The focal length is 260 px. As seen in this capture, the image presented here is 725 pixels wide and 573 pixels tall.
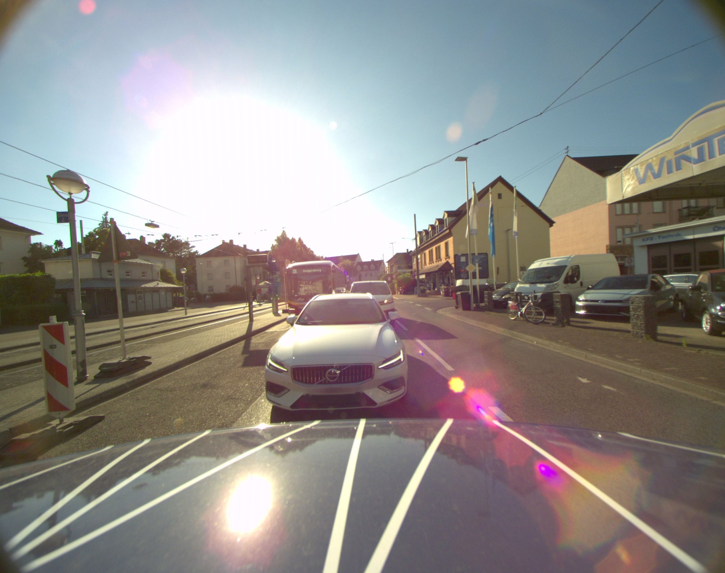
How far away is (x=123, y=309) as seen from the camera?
25.4m

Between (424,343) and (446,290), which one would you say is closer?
(424,343)

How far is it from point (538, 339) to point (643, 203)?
499 cm

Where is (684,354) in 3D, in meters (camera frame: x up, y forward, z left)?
(-1.34, 5.06, -6.38)

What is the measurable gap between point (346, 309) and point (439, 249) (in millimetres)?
31890

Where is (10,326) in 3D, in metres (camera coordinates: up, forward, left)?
(-2.69, 17.44, 23.80)

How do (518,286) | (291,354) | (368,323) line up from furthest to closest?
(518,286) → (368,323) → (291,354)

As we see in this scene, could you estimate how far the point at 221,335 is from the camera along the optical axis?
966 centimetres

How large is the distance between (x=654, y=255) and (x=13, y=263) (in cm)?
6066

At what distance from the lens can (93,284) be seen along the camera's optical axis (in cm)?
2293

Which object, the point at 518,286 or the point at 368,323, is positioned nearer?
the point at 368,323

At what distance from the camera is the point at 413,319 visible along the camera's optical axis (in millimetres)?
12819

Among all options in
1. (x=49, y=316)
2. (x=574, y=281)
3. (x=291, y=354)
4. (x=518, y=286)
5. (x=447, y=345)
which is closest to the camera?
(x=291, y=354)

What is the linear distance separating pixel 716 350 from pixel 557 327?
10.3ft

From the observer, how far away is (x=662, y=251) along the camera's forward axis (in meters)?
15.5

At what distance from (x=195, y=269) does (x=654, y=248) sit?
8315 cm

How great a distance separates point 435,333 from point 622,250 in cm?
3400

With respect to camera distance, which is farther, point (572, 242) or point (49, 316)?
point (572, 242)

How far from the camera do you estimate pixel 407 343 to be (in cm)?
744

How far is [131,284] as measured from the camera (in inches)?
1035

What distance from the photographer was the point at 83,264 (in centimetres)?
2416

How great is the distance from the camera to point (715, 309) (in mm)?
5645

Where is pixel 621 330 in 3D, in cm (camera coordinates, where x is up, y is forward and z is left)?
(-129, 746, -754)
